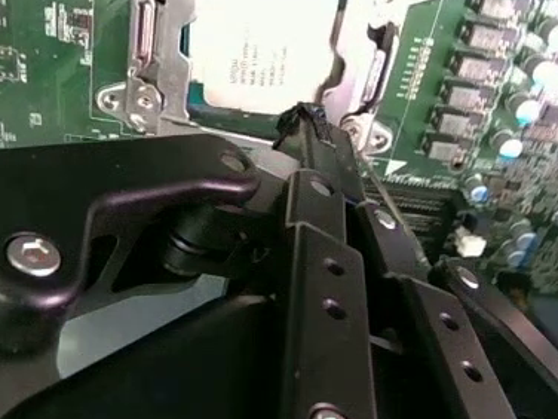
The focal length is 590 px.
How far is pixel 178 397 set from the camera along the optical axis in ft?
0.23

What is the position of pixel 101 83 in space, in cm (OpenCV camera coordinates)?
(-5.9, -4.2, 19.5)

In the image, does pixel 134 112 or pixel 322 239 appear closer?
pixel 322 239

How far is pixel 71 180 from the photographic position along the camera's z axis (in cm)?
8.8

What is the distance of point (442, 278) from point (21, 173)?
3.22 inches

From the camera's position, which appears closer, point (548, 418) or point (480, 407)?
point (480, 407)

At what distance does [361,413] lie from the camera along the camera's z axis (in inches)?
2.78

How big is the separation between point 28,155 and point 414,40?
0.460ft

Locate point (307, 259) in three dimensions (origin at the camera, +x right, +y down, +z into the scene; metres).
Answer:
(0.005, 0.008, 0.094)

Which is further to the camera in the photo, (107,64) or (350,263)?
(107,64)

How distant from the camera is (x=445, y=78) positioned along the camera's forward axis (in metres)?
0.20

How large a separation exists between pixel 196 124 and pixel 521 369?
0.426ft

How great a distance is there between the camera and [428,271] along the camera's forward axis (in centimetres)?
12.5

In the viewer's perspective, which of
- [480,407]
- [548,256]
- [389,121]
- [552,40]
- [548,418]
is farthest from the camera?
[548,256]

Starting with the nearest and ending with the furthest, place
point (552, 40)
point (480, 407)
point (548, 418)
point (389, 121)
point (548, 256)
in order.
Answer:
1. point (480, 407)
2. point (548, 418)
3. point (552, 40)
4. point (389, 121)
5. point (548, 256)

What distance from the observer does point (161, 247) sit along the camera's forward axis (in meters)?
0.11

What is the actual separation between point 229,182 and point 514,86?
135 millimetres

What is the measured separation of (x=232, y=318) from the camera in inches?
3.37

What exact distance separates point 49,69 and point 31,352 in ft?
0.46

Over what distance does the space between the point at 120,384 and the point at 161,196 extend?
37 mm

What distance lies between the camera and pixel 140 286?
0.11 metres

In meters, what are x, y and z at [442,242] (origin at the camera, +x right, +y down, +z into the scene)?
(0.064, 0.013, 0.230)

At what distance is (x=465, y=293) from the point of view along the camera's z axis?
0.12m
